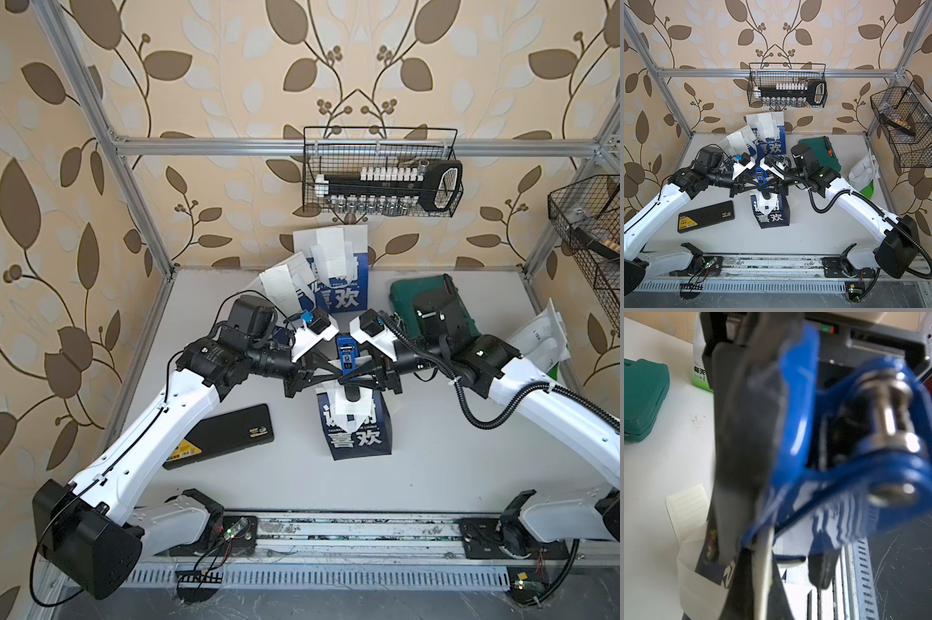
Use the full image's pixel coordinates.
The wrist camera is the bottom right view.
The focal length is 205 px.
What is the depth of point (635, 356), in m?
0.55
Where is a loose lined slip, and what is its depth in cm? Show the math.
Pixel: (687, 511)
Edge pixels: (680, 491), (696, 529)
Span in the image = sqrt((696 - 680)^2 + (529 - 491)^2) = 41 px
True span ≈ 7.0 cm
Distance from the camera = focal length * true span / span in the image = 205 * 7.0 / 41 = 35.0 cm
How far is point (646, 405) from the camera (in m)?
0.40
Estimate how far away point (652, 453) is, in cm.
40.9
